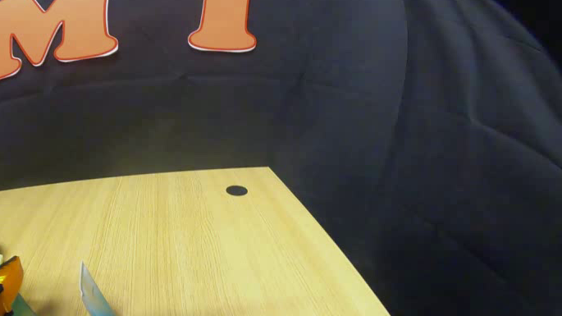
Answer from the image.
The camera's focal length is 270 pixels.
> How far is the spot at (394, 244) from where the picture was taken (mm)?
Estimated at 634 mm.
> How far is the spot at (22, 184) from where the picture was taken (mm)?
Estimated at 461 mm.
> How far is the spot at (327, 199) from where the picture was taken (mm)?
Estimated at 745 mm.
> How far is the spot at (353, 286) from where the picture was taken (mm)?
Estimated at 350 mm.
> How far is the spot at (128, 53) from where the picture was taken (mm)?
Estimated at 468 mm.
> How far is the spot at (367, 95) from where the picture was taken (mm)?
Estimated at 637 mm.
